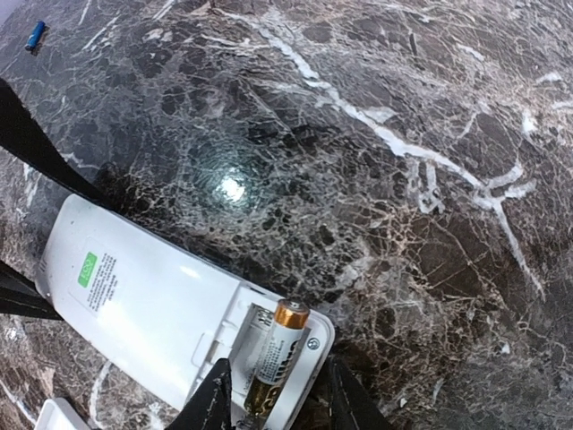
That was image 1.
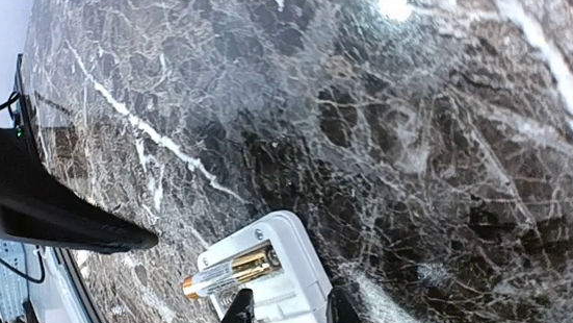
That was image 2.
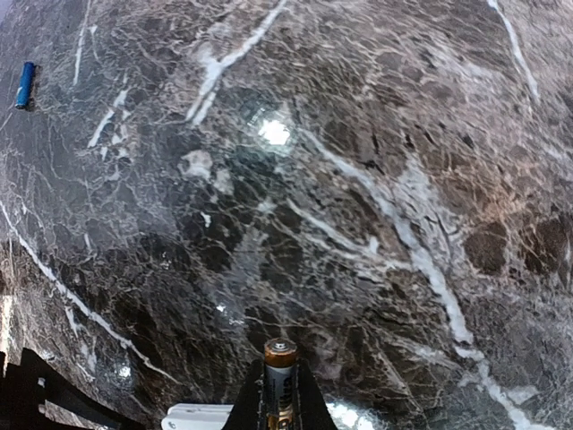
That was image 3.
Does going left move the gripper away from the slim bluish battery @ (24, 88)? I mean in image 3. No
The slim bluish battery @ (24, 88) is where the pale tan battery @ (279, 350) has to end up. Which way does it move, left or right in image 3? Left
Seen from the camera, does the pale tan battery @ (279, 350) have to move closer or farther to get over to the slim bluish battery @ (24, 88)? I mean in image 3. Farther
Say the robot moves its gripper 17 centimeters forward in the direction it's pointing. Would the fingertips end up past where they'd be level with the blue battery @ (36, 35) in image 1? No
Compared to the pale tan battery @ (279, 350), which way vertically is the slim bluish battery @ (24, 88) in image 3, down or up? Up
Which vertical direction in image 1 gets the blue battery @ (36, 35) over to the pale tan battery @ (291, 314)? Down
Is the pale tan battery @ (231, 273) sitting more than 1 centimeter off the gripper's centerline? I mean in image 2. Yes
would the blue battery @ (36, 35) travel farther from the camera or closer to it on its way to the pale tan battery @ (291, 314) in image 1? Closer
